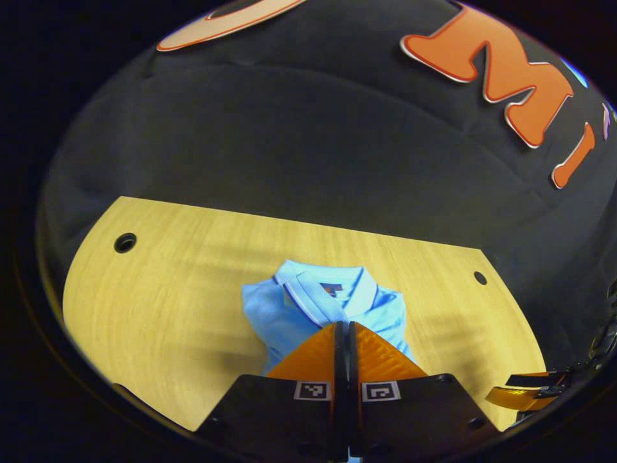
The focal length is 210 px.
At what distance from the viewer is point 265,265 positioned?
349 mm

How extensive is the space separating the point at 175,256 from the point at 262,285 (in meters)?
0.18

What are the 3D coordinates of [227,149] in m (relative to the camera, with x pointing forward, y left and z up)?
(0.290, 0.135, 0.147)

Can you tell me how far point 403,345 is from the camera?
248 millimetres

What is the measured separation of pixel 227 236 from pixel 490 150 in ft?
1.78

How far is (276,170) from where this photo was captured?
0.33 metres

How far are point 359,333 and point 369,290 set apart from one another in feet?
0.73

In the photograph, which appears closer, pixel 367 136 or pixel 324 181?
pixel 367 136

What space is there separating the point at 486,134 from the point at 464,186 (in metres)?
0.15

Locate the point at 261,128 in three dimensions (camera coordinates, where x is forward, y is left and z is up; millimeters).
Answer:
(264, 76, 171)

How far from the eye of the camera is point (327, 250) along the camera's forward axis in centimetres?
41.1

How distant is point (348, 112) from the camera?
0.25 metres

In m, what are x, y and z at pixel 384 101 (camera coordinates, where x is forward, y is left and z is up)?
(0.229, -0.099, 0.218)

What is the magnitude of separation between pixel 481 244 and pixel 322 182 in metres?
0.57

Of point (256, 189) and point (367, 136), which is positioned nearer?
point (367, 136)

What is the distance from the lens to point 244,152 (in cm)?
29.8

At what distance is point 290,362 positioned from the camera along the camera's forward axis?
88 mm

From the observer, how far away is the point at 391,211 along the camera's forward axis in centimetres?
42.0

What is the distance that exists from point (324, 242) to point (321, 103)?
0.30m

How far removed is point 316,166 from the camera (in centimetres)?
33.0

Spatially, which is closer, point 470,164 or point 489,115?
point 489,115
